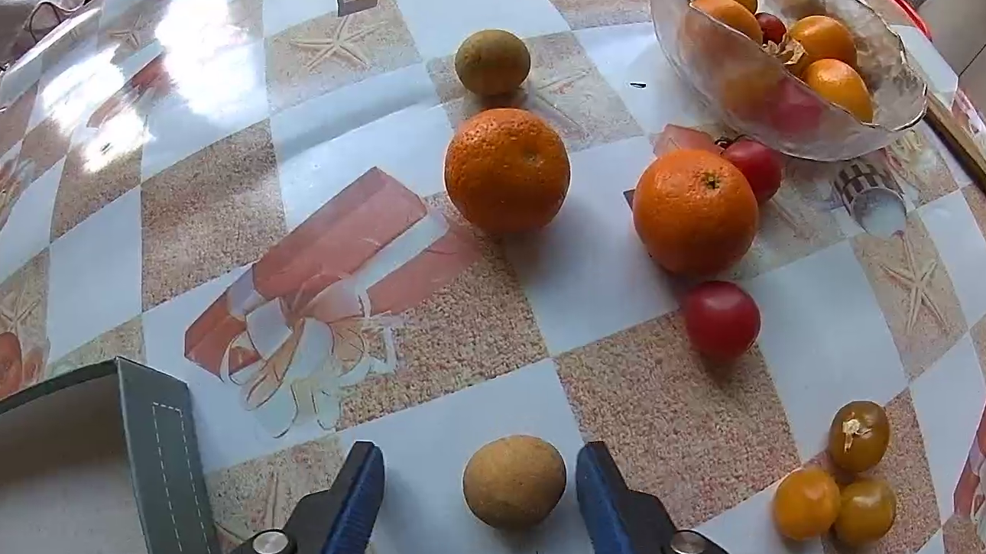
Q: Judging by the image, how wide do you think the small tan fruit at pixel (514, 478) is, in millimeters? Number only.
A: 26
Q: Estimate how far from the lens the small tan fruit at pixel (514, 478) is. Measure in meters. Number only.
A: 0.110
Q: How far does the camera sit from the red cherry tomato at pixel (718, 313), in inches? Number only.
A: 4.6
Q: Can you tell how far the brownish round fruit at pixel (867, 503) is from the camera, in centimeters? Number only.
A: 10.2
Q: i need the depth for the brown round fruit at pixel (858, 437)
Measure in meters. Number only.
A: 0.106
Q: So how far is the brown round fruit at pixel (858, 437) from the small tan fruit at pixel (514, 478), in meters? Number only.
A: 0.106
